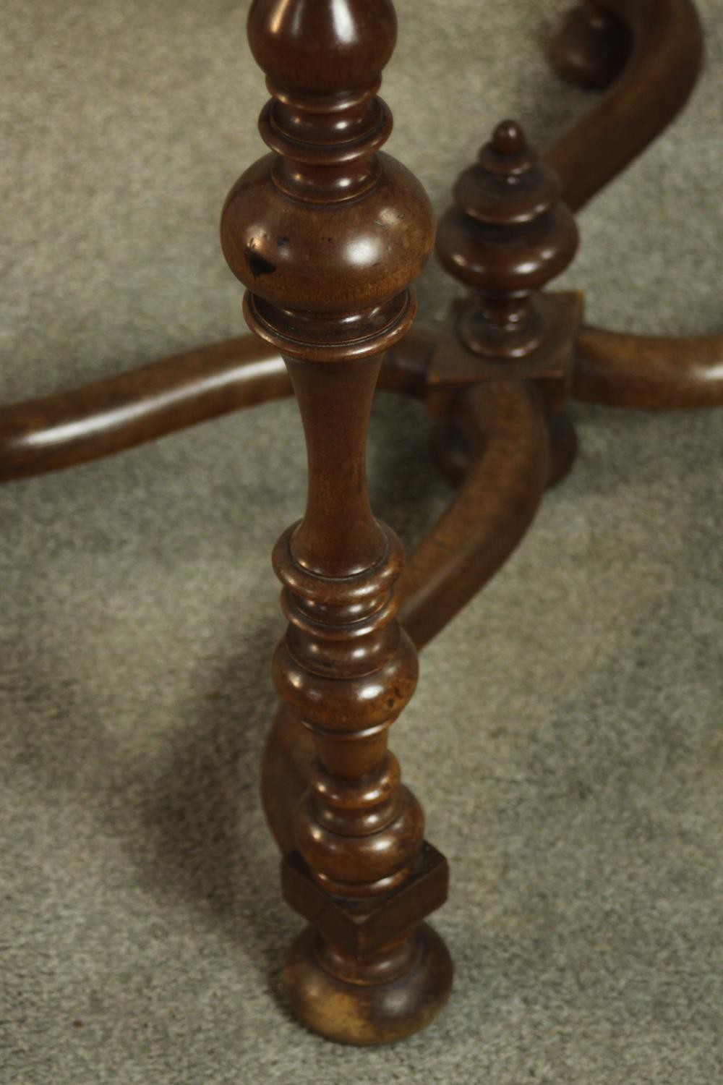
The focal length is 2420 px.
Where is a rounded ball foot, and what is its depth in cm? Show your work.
Location: (367, 997)
Edge pixels: (288, 997), (450, 989)
Size in the image = sqrt((450 - 288)^2 + (997 - 989)^2) = 162 px
Actual size: about 7.4 cm
Distance from the camera = focal length * actual size / size in the image = 2420 * 7.4 / 162 = 110.5 cm
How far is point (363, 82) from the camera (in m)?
0.852
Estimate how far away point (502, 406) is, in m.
1.299
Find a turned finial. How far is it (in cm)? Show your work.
Location: (506, 244)
Edge pixels: (499, 357), (512, 121)
Size in the image = sqrt((512 - 499)^2 + (357 - 121)^2) = 236 px
Actual size: about 12.7 cm
Distance from the camera = focal length * actual size / size in the image = 2420 * 12.7 / 236 = 130.2 cm
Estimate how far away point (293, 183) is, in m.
0.879
